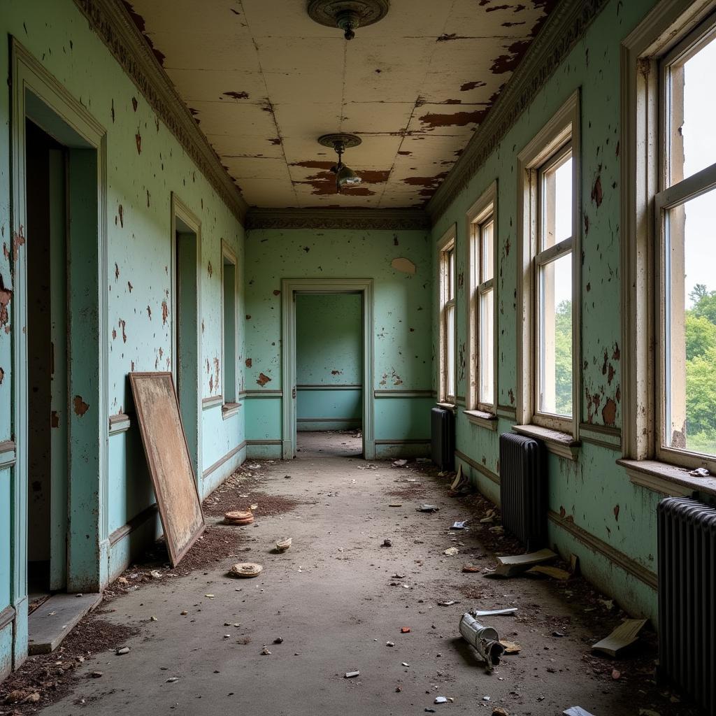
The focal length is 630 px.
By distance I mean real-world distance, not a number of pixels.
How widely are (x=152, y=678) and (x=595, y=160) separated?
3152mm

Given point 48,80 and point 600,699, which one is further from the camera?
point 48,80

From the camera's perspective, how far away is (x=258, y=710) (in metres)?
2.17

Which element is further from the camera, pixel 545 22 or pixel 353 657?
pixel 545 22

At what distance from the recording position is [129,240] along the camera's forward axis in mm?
3855

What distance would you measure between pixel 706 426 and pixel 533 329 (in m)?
2.01

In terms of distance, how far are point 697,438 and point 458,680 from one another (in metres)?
1.35

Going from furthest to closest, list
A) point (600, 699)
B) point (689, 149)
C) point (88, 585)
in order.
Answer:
point (88, 585) > point (689, 149) > point (600, 699)

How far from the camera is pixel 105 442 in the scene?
11.2 ft

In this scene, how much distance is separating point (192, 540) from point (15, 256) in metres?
2.51

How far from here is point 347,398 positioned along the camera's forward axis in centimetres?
1259

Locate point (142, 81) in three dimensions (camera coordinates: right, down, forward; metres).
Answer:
(-1.41, -1.81, 4.11)

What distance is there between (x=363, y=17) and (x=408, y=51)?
54cm

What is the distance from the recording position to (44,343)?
11.4 feet

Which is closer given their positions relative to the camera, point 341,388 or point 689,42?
point 689,42

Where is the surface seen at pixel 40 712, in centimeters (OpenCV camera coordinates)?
(-109, 122, 215)

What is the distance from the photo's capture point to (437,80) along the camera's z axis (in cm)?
449

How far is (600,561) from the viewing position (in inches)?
126

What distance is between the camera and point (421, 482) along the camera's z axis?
6.70 m

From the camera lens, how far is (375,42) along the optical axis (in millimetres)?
3895

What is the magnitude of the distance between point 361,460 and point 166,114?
16.7 ft

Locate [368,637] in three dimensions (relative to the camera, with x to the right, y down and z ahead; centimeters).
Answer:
(5, 124, 279)

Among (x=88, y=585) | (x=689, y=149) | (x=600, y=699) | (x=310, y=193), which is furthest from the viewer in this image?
(x=310, y=193)
